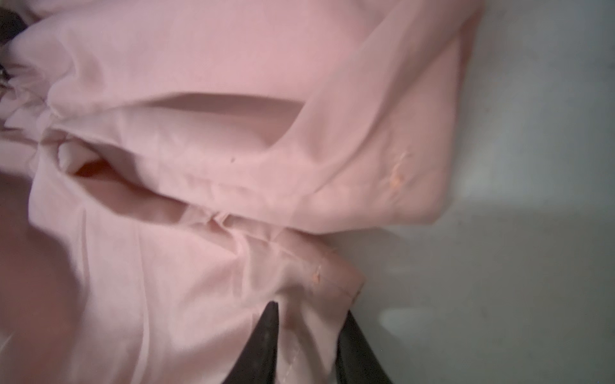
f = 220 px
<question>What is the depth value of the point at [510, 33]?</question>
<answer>3.3 inches</answer>
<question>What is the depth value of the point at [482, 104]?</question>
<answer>3.3 inches</answer>
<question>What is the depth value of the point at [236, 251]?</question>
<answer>4.1 inches</answer>
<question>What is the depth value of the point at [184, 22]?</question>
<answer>3.9 inches</answer>
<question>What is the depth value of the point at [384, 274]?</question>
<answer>3.7 inches</answer>
